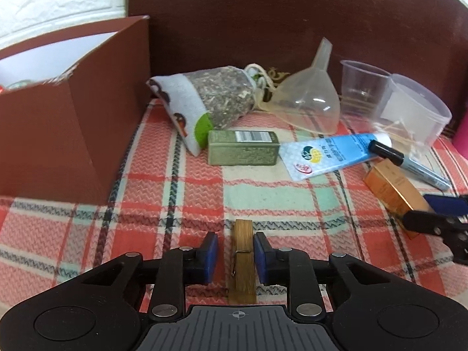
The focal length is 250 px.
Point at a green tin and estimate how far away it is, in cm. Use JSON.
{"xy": [242, 147], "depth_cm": 20.7}
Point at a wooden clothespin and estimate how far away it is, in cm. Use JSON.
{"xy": [242, 263], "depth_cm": 14.8}
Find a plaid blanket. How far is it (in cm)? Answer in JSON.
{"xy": [260, 193], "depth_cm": 20.0}
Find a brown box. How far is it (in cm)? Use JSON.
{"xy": [46, 121], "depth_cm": 11.1}
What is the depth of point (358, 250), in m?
0.171
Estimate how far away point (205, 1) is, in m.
0.218
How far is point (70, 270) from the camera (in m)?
0.136
